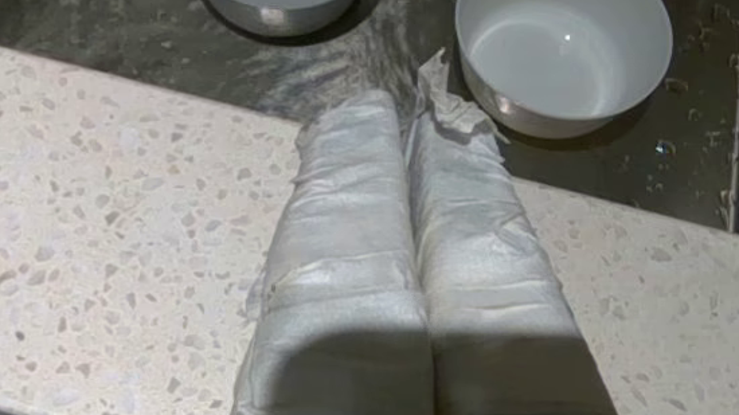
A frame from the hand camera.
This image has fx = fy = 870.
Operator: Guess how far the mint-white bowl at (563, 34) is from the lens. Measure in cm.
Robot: 52.6
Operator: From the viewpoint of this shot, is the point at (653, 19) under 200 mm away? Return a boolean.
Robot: False
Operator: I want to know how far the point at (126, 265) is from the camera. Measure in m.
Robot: 0.217
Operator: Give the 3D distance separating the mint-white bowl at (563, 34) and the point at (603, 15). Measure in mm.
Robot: 25
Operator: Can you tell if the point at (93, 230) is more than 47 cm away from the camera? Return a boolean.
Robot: False
